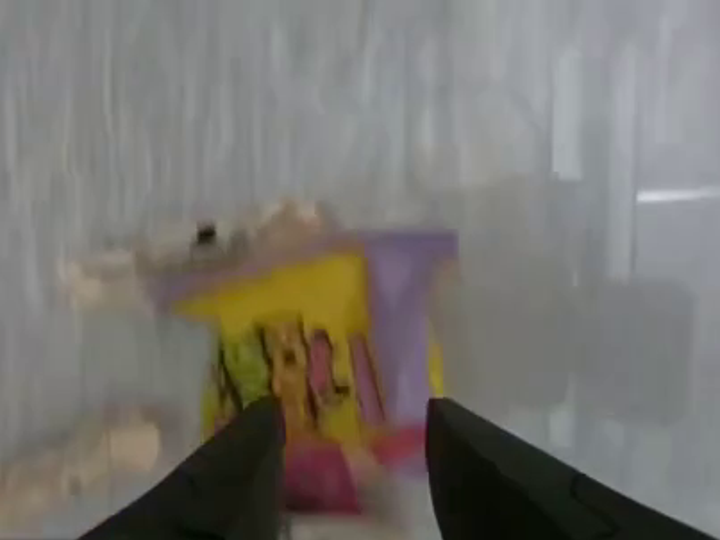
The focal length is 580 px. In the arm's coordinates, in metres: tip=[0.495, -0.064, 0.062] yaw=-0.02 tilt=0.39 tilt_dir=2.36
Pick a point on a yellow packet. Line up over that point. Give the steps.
Yellow packet: at (301, 360)
Spot straight below the gripper: (391, 382)
Error right in the picture ≈ -0.024 m
Error up in the picture ≈ 0.005 m
Picture right, in the arm's axes = (cos(yaw), sin(yaw)) = (cos(-0.02), sin(-0.02)) = (1.000, -0.020)
Picture up, in the arm's axes = (-sin(yaw), cos(yaw)) = (0.020, 1.000)
Move = error right * picture right + error up * picture up = -0.024 * (1.000, -0.020) + 0.005 * (0.020, 1.000) = (-0.024, 0.005) m
New position = tip + move = (0.495, -0.064) + (-0.024, 0.005) = (0.471, -0.059) m
Length of the move = sqrt((-0.024)^2 + 0.005^2) = 0.025 m
Lined up already (within 0.02 m)? 0.025 >= 0.02, so no
